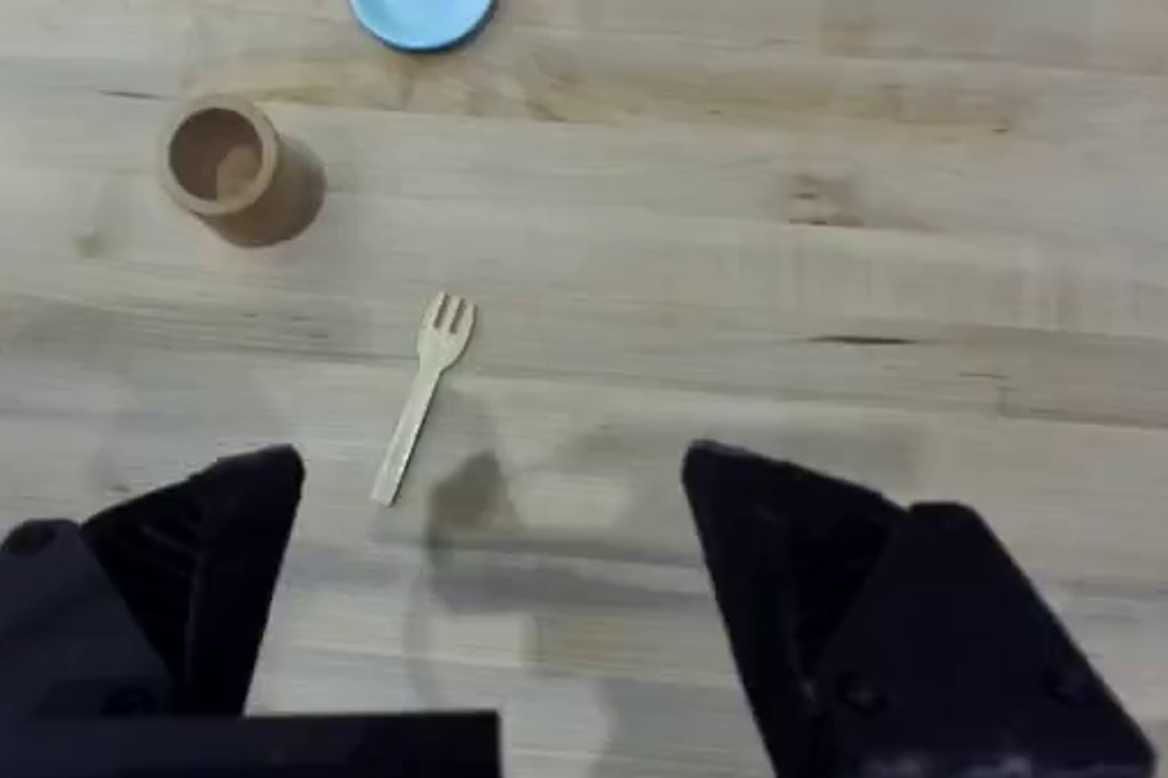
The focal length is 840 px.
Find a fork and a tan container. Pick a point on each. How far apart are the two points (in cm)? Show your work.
Fork: at (446, 326), depth ≈ 43.3 cm
Tan container: at (241, 174), depth ≈ 42.6 cm
Difference in the image plane ≈ 12.9 cm
Depth difference = 43.3 − 42.6 = 0.7 cm
Total distance = √(difference in the image plane² + depth difference²) = √(12.9² + 0.7²) = 12.9 cm
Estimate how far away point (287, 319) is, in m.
0.440
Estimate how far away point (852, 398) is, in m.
0.425
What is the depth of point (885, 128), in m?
0.435
